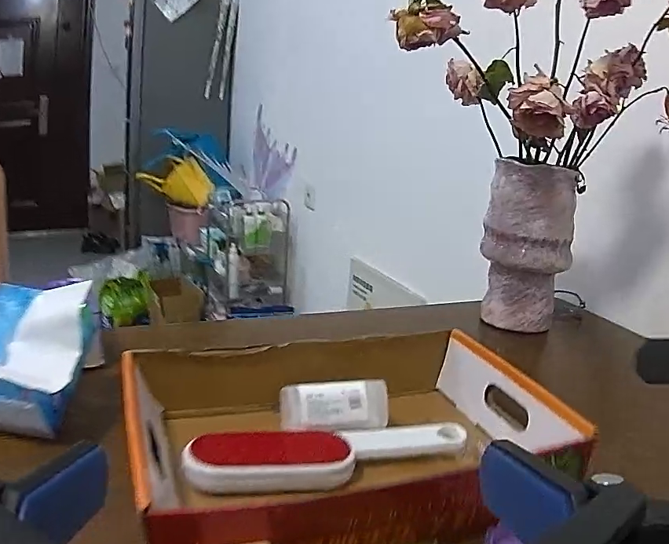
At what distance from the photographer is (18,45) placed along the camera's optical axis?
3899 millimetres

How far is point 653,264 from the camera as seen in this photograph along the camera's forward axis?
32.10 inches

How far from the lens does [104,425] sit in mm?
486

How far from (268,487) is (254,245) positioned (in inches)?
71.16

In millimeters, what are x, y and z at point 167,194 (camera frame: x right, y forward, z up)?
(-803, 2755, 382)

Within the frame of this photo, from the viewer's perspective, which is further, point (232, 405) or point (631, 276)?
point (631, 276)

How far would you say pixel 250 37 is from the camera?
8.822ft

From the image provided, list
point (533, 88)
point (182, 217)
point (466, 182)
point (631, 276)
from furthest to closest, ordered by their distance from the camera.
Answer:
1. point (182, 217)
2. point (466, 182)
3. point (631, 276)
4. point (533, 88)

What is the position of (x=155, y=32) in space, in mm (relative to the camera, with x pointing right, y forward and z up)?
(-921, 2806, 1268)

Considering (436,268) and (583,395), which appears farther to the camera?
(436,268)

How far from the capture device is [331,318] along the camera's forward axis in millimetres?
811

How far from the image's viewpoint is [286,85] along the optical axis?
229.7 cm

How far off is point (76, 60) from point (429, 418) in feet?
14.94

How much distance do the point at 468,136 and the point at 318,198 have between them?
86.5 cm

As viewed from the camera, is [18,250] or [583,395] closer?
[583,395]

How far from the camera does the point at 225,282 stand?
2.29 metres

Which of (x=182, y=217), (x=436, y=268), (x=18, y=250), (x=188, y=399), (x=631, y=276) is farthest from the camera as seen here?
(x=18, y=250)

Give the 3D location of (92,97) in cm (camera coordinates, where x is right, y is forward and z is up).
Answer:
(-191.0, 427.3, 141.5)

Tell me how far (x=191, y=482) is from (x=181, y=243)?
2.52 meters

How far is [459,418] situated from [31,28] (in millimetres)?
4663

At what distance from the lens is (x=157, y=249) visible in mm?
2895

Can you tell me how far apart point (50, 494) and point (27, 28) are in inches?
191.94

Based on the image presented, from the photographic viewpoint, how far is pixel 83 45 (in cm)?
412.2
